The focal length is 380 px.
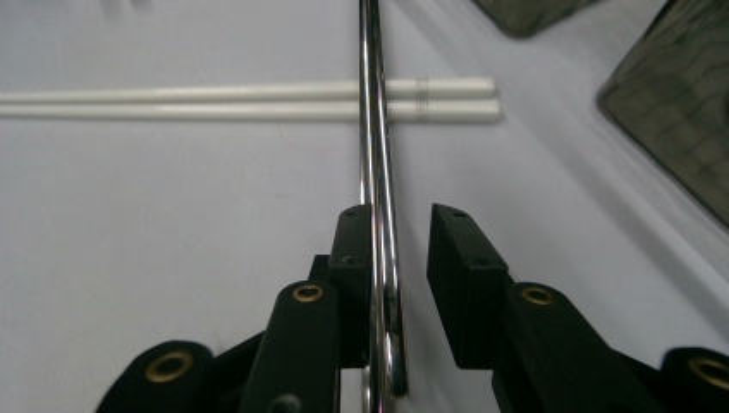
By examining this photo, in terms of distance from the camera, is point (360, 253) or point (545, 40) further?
point (545, 40)

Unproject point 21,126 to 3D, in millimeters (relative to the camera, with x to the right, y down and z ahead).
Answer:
(-155, -36, 168)

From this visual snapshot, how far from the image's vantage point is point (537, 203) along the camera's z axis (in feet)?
0.461

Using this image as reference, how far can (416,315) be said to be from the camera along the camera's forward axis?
0.381 feet

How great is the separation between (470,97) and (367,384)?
120mm

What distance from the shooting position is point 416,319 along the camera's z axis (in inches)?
4.57

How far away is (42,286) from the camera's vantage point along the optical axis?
0.456ft

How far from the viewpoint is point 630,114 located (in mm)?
143

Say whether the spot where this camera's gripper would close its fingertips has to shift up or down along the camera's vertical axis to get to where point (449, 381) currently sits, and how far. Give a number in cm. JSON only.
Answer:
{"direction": "down", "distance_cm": 4.9}

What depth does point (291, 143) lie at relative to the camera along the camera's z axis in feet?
0.513

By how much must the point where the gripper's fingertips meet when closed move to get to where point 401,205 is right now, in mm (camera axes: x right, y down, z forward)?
(5, -7, 27)

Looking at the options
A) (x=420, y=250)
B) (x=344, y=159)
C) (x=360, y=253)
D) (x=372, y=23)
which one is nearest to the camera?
(x=360, y=253)

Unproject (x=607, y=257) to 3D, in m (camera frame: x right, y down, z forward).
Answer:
(0.086, 0.018, 0.132)

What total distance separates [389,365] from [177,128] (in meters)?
0.132

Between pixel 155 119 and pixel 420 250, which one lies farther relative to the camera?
pixel 155 119

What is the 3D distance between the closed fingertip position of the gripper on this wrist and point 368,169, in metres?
0.038

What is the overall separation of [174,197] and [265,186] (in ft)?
0.122

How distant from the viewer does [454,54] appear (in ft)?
0.555

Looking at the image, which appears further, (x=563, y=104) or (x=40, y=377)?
(x=563, y=104)

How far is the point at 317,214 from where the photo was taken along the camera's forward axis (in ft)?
0.472

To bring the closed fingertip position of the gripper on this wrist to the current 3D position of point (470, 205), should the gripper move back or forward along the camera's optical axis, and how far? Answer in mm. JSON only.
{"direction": "forward", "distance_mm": 29}

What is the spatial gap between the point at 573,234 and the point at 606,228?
0.041 feet

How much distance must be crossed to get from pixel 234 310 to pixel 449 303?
85 millimetres

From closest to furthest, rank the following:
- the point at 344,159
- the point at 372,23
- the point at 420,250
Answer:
the point at 420,250, the point at 344,159, the point at 372,23

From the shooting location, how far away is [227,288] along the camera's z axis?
13.5cm

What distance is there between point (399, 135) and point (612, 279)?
0.308 feet

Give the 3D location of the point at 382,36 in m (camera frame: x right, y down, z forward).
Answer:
(0.009, -0.080, 0.176)
